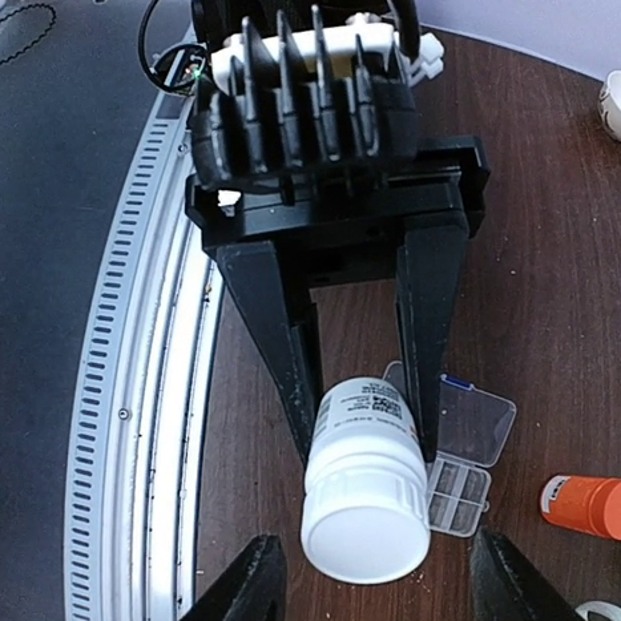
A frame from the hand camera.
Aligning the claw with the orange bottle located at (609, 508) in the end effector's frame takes 188 millimetres to the right and 176 millimetres down.
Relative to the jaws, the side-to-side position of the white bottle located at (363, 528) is 4 millimetres to the left.
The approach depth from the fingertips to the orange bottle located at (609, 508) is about 155 millimetres.
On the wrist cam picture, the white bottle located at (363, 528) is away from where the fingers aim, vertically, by 9 millimetres up.
